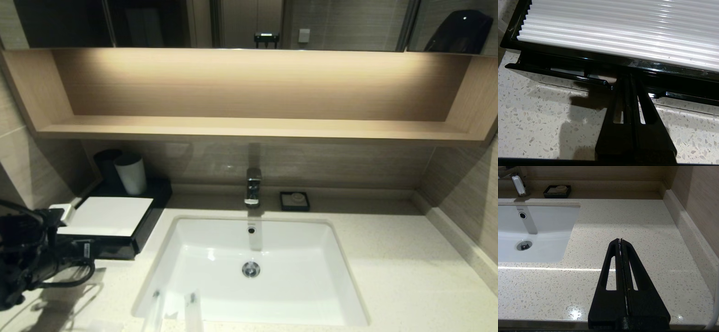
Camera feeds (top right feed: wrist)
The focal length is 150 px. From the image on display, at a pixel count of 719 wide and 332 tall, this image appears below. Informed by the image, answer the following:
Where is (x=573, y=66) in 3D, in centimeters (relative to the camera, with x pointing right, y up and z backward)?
(-2.9, 1.4, -12.6)

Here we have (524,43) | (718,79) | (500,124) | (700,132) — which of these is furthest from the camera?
(500,124)

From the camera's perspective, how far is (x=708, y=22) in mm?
109

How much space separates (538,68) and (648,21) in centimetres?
9.5

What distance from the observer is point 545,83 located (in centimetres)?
17.7

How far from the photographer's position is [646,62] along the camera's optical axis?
0.104 metres

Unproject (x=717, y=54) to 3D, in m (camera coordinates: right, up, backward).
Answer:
(0.077, 0.020, -0.101)

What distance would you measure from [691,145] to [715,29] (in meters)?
0.111

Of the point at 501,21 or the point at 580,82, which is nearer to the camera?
the point at 580,82

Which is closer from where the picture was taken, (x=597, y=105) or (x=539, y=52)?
(x=539, y=52)

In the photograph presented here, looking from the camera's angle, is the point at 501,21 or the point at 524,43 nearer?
the point at 524,43

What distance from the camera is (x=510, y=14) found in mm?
173

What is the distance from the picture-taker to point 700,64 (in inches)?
3.96

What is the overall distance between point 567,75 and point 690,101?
3.75 inches

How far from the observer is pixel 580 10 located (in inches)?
4.73

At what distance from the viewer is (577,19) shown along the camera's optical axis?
0.118 meters

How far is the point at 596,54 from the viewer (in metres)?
0.109

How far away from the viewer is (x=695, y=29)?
0.108 metres

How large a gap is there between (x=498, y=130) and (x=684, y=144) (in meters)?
0.201

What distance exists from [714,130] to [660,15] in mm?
128

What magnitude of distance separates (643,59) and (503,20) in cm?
15.9

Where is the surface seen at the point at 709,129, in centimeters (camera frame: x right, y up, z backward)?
(10.6, -4.9, -15.0)

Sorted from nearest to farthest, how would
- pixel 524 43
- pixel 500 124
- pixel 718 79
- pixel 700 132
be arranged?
1. pixel 718 79
2. pixel 524 43
3. pixel 700 132
4. pixel 500 124
